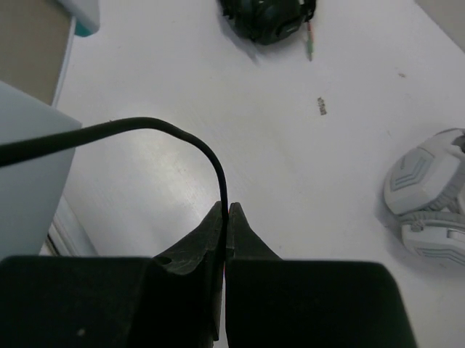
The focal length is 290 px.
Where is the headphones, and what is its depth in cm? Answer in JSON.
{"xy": [425, 183], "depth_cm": 33.8}
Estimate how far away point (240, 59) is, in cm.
45.9
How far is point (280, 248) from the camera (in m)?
0.382
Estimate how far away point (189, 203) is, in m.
0.385
